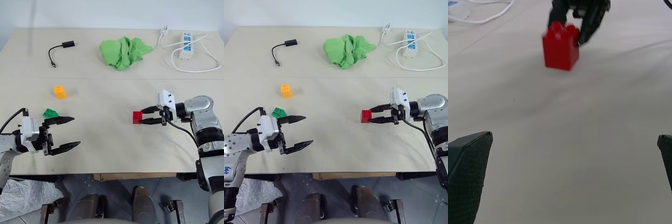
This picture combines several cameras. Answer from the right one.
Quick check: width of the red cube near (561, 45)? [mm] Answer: 50mm
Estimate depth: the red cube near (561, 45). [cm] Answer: 33.2cm
